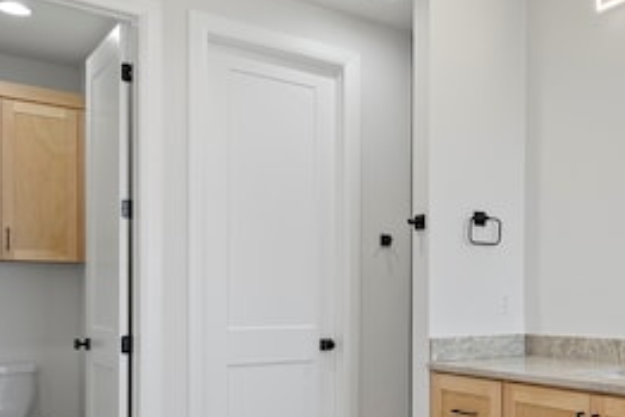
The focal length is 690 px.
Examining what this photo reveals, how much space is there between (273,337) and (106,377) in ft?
2.61

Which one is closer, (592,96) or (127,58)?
(592,96)

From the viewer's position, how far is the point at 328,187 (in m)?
3.91

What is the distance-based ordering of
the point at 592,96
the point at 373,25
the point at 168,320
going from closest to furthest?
1. the point at 592,96
2. the point at 168,320
3. the point at 373,25

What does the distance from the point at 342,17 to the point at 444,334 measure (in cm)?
192

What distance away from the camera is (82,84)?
5.27 metres

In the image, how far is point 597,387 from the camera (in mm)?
1994

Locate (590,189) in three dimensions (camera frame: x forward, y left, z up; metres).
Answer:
(2.82, -1.17, 0.09)

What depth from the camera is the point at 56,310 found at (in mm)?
5084

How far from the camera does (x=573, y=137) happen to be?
2932 mm

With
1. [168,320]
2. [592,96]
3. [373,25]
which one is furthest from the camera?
[373,25]

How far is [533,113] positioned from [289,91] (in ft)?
4.36

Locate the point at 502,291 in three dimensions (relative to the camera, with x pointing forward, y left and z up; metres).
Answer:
(3.07, -0.86, -0.38)

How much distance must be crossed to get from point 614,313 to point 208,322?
192 cm

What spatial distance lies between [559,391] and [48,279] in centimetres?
382

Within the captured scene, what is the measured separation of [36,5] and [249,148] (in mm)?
1307

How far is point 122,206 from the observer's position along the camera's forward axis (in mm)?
3509

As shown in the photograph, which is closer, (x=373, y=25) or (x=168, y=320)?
(x=168, y=320)

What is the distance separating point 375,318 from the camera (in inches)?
151

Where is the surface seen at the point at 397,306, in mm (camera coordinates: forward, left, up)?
(3929, -482, -555)

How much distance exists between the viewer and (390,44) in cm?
410

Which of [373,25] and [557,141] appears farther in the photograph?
[373,25]

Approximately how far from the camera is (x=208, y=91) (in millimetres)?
3666
